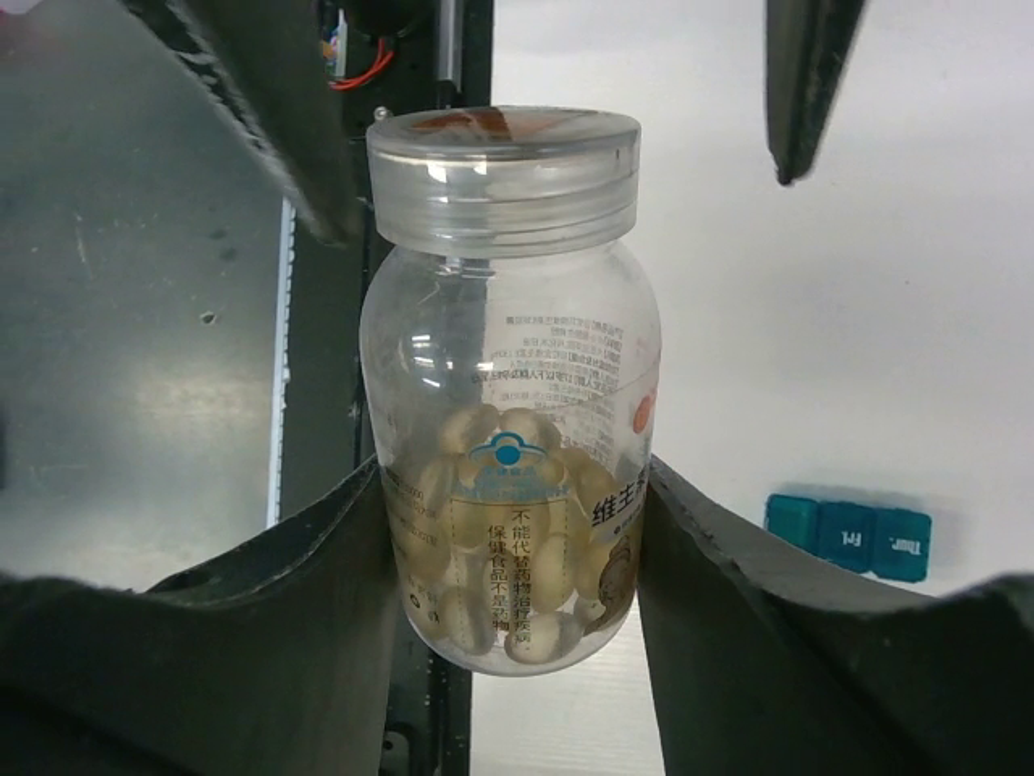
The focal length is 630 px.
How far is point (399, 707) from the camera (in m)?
0.43
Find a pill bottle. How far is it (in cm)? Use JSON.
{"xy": [511, 327], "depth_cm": 8.9}
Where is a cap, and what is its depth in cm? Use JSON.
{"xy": [472, 181], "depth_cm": 7.9}
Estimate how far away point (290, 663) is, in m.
0.07
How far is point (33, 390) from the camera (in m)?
0.51
